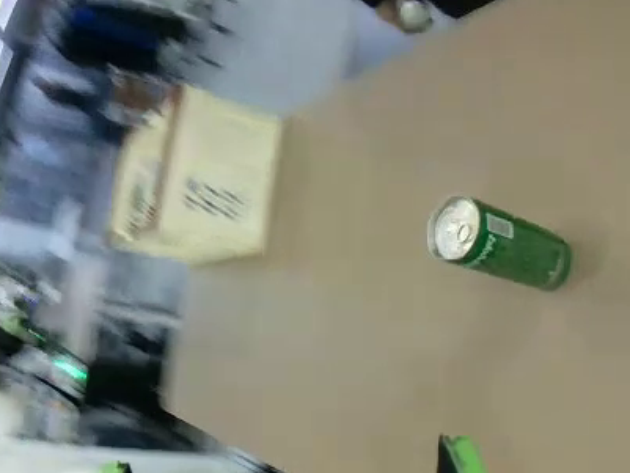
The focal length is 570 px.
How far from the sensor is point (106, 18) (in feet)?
12.544

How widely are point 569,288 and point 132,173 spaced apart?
3.219 feet

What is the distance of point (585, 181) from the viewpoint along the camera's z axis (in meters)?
0.471

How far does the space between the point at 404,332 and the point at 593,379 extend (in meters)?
0.246

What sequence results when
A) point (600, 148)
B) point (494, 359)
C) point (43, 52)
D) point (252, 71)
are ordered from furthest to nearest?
point (43, 52), point (252, 71), point (494, 359), point (600, 148)

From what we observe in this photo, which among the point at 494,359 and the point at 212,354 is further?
the point at 212,354

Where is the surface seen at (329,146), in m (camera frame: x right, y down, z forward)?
(0.022, -0.137, 0.860)

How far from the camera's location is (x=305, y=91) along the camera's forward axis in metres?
3.082

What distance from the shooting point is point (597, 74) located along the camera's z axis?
0.475 meters

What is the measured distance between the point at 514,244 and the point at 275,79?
323.0cm

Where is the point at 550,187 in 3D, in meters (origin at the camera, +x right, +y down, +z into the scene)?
(0.221, -0.047, 0.503)

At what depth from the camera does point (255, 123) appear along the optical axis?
98.2 cm

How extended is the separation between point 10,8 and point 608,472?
5.467 metres

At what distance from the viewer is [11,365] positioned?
943 millimetres

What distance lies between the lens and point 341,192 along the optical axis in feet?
2.630

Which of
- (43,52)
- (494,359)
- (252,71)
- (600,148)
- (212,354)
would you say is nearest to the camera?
(600,148)

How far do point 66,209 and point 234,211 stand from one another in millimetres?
4605

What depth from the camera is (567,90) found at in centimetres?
50.3

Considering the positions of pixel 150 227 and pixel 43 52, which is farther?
pixel 43 52

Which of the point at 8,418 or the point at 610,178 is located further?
the point at 8,418

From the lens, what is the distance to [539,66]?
1.774 ft

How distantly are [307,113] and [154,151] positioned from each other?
395 mm

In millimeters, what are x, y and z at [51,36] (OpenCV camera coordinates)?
(-2382, -1862, 4611)
